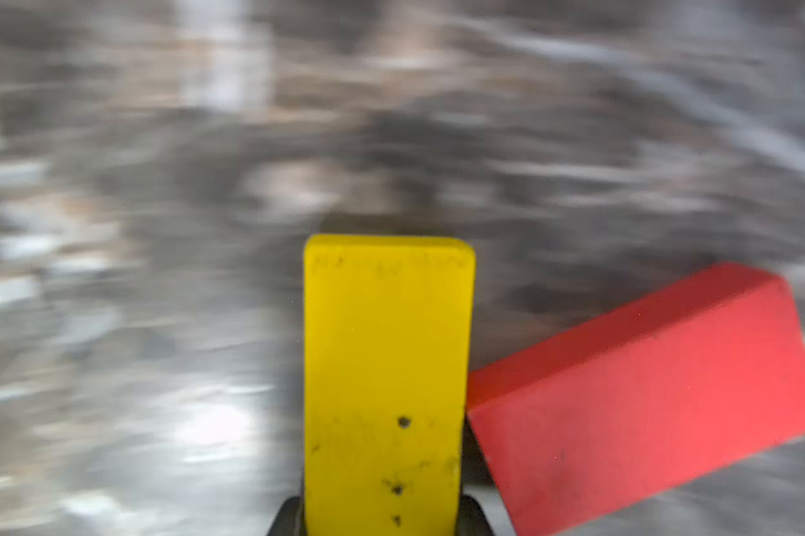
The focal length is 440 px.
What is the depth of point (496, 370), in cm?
9.0
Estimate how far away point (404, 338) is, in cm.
7.5
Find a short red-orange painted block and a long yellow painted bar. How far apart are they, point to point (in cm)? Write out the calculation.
Short red-orange painted block: pixel (676, 384), depth ≈ 7.7 cm
Long yellow painted bar: pixel (388, 290), depth ≈ 7.3 cm
Offset in the image plane ≈ 5.4 cm
Depth offset = 7.7 − 7.3 = 0.4 cm
Total distance = √(offset in the image plane² + depth offset²) = √(5.4² + 0.4²) = 5.4 cm
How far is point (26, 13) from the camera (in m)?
0.082
